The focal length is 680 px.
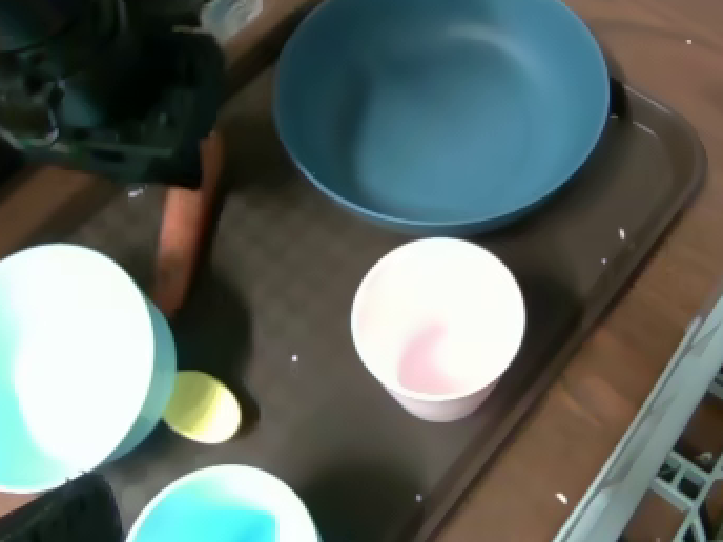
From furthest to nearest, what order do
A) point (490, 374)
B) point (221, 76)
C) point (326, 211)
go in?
point (326, 211), point (221, 76), point (490, 374)

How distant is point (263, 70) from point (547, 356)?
28.0 cm

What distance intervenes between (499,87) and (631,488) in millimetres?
292

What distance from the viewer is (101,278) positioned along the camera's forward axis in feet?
1.23

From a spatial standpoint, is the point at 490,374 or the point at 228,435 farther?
the point at 228,435

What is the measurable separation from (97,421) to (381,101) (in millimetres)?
259

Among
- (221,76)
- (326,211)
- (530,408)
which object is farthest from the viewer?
(326,211)

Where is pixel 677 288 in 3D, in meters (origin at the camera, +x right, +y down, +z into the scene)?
(0.184, 0.010, 0.379)

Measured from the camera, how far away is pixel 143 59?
0.30 meters

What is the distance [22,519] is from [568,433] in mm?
313

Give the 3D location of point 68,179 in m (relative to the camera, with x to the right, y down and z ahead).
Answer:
(-0.188, -0.059, 0.466)

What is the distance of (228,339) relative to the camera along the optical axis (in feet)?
1.31

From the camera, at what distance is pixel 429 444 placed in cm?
35.7

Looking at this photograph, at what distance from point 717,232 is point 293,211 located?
261 mm

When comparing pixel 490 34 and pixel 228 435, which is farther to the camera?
pixel 490 34

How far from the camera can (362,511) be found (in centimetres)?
34.7

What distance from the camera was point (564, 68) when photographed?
0.42 metres

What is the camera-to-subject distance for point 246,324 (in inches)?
15.83

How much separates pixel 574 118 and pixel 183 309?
0.855ft

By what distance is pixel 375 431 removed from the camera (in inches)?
14.32

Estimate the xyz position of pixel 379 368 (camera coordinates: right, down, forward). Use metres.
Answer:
(0.008, 0.042, 0.293)

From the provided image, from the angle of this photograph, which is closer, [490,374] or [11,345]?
[490,374]

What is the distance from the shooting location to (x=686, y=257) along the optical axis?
0.39m
